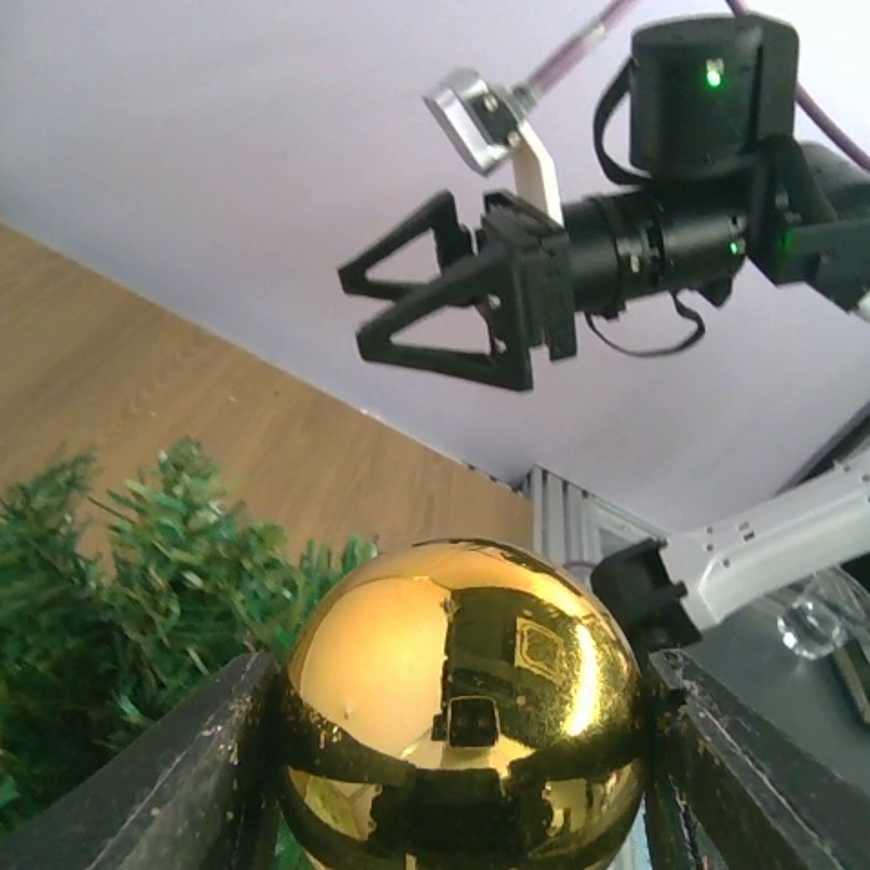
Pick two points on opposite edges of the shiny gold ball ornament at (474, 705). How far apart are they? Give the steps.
Physical size ~ 4.3 cm
Edge pixels: (280, 705), (640, 705)
Apparent size = 640 - 280 = 360 px
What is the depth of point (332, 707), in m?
0.079
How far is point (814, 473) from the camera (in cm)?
84.3
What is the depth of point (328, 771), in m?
0.077
